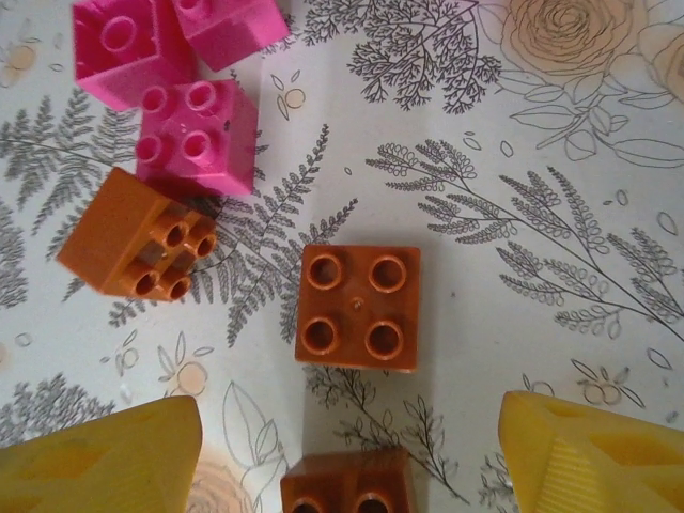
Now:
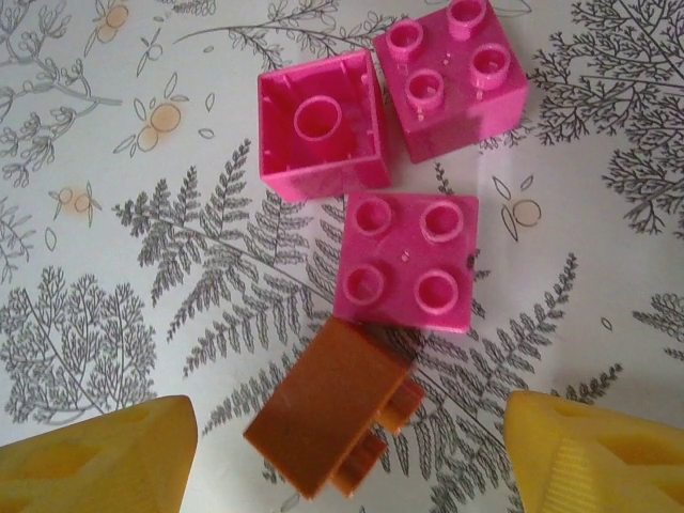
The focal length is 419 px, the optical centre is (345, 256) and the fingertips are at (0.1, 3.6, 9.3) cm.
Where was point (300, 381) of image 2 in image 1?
[93, 213]
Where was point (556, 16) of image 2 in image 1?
out of view
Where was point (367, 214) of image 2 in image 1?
[150, 98]
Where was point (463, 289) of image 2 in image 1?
[222, 145]
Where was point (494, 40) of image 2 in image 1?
out of view
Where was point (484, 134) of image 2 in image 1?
[261, 41]
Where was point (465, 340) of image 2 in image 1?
[251, 198]
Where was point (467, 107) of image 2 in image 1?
[227, 14]
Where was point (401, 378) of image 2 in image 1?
[161, 201]
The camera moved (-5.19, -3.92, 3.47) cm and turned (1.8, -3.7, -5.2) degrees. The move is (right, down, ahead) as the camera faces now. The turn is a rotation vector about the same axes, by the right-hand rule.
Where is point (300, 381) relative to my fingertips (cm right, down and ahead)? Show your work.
Match in image 1: (93, 213)
Lens distortion: small
Without the rotation = (93, 213) rotated by (-1.8, 3.7, 5.2) degrees = (133, 207)
Shift in y = 207 - 381 = -174 px
Pixels from centre = 207 - 256 = -49 px
Depth = (focal length * move down - pixels from centre * move ahead) / shift = (419 * (-3.92) - (-49) * 3.47) / (-174) = (-1642.48 - (-170.03)) / (-174) = -1472.45 / (-174) = 8.5 cm
Right of the camera = (x - centre x) * depth / focal length = (300 - 345) * 8.5 / 419 = -0.9 cm
Down from the camera = (y - centre y) * depth / focal length = (381 - 256) * 8.5 / 419 = 2.5 cm
Offset = (right, down, depth) - fingertips = (-0.9, 2.5, 8.5) - (0.1, 3.6, 9.3) = (-1.0, -1.1, -0.8) cm
Would the fingertips close on that exact spot? maybe
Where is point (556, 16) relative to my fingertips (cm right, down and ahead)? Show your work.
Match in image 1: out of view, so can't triangulate
Estimated depth ≈ 12.2 cm
Right of the camera = (x - centre x) * depth / focal length = (556 - 345) * 12.2 / 419 = 6.1 cm
Down from the camera = (y - centre y) * depth / focal length = (16 - 256) * 12.2 / 419 = -7.0 cm
Offset = (right, down, depth) - fingertips = (6.1, -7.0, 12.2) - (0.1, 3.6, 9.3) = (6.0, -10.6, 2.9) cm
Would the fingertips close on that exact spot? no
